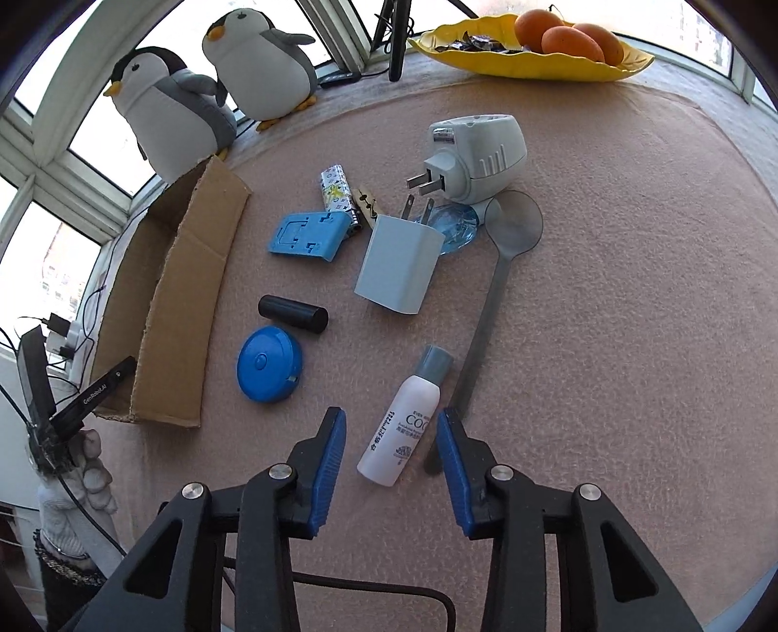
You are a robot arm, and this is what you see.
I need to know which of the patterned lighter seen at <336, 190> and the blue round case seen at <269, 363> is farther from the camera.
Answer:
The patterned lighter, I'd say.
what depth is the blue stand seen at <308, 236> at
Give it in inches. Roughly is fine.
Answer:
About 8 in from the camera.
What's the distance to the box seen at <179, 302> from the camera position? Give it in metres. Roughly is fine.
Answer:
Approximately 0.19 m.
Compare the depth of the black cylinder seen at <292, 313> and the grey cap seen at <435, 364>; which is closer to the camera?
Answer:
Should be the grey cap.
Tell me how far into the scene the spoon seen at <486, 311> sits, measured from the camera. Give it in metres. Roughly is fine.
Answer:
I'd estimate 0.15 m.
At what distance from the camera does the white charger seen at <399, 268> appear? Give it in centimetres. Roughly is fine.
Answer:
I'd say 15 cm.
